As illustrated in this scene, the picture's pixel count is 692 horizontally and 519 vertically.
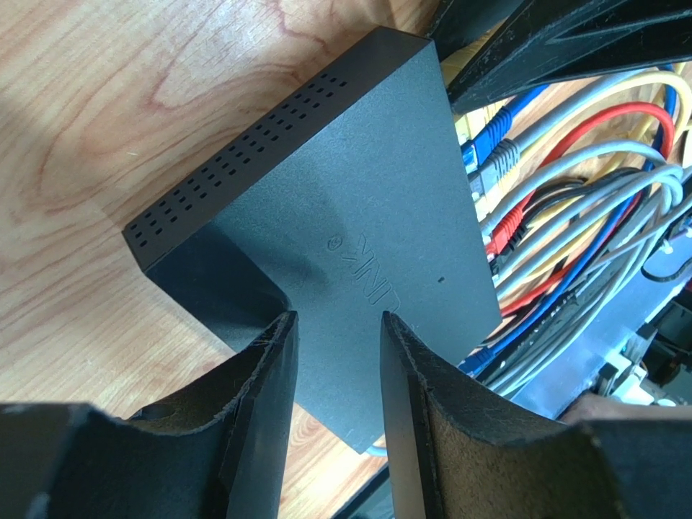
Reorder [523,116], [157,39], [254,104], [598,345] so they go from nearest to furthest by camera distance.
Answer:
1. [157,39]
2. [254,104]
3. [523,116]
4. [598,345]

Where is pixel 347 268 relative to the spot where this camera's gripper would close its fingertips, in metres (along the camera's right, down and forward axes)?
(0.003, -0.017, 0.006)

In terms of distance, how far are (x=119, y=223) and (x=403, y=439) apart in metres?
0.096

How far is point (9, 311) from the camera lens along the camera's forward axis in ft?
0.408

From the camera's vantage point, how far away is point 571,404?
2.973 feet

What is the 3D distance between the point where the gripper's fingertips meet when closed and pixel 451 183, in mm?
63

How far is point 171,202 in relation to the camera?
12.9 cm

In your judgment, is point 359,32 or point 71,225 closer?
point 71,225

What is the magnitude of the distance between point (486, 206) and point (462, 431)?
0.669 ft

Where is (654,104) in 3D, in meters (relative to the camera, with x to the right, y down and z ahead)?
(0.188, -0.094, 0.285)

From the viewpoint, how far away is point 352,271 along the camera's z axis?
157mm

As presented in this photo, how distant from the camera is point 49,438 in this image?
31 mm

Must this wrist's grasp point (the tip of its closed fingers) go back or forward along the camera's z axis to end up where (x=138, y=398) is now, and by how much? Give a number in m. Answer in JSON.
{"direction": "forward", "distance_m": 0.025}

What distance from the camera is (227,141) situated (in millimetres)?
136

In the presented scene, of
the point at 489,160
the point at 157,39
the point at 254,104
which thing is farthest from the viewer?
the point at 489,160

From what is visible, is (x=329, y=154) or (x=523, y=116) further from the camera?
(x=523, y=116)

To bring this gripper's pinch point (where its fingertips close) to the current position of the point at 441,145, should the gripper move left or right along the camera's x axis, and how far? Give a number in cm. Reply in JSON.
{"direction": "right", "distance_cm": 3.3}

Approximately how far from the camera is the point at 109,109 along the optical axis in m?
0.111

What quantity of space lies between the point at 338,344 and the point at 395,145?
2.91 inches

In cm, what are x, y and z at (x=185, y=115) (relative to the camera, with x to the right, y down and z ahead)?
(-4.3, -3.8, 12.4)

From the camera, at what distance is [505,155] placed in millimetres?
204

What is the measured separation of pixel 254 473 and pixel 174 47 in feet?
0.320

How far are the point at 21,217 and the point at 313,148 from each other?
7.5 centimetres

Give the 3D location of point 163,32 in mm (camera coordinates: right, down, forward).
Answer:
(-43, -53, 109)

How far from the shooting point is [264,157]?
0.413ft

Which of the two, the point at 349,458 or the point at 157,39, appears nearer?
the point at 157,39

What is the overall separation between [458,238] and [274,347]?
10.0 centimetres
